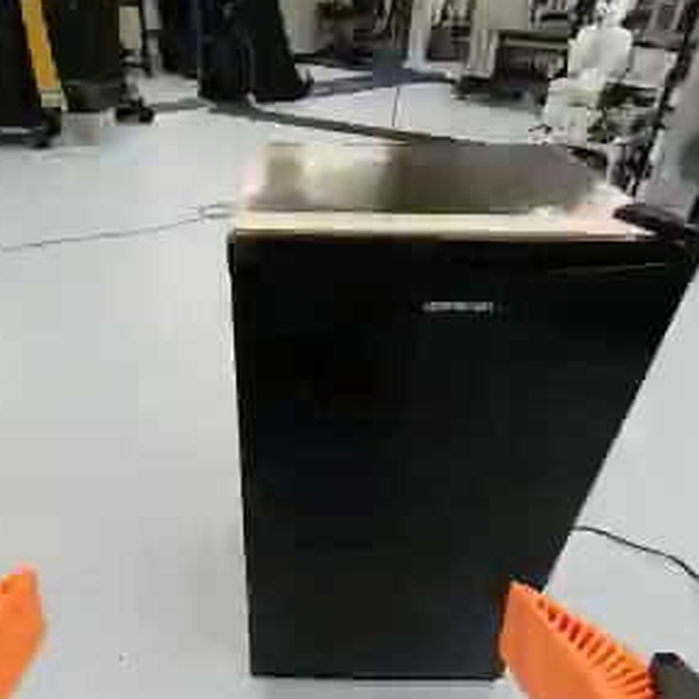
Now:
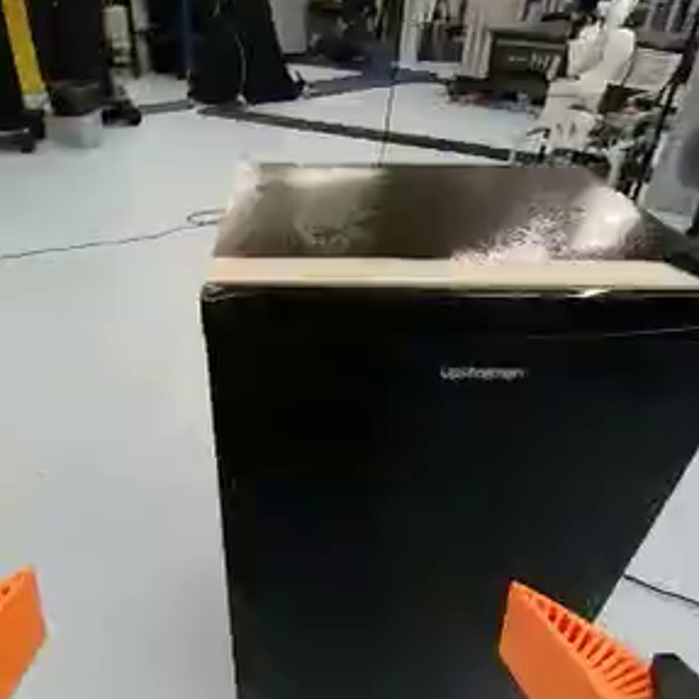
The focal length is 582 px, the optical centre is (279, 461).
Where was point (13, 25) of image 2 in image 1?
[30, 25]
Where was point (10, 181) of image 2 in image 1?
[28, 175]
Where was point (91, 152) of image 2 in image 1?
[105, 148]
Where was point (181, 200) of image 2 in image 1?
[193, 194]
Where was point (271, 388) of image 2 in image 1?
[283, 321]
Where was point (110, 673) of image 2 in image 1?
[131, 612]
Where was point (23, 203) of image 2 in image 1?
[40, 196]
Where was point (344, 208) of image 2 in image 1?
[347, 175]
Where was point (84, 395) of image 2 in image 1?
[102, 372]
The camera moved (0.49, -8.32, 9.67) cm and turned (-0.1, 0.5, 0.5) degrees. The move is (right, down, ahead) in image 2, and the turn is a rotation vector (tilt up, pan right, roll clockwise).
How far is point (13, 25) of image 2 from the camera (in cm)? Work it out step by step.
Same point in image 1: (30, 25)
Lens distortion: small
Corrected for the turn = (30, 25) rotated by (0.1, -0.5, -0.5) degrees = (20, 24)
Shift in x = 20 − 13 = 7 px, too small to triangulate
Depth ≈ 400.5 cm
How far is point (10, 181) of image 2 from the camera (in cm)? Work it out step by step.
Same point in image 1: (28, 175)
Lens distortion: small
Corrected for the turn = (28, 175) rotated by (0.1, -0.5, -0.5) degrees = (19, 175)
Shift in x = 19 − 10 = 9 px, too small to triangulate
Depth ≈ 340.2 cm
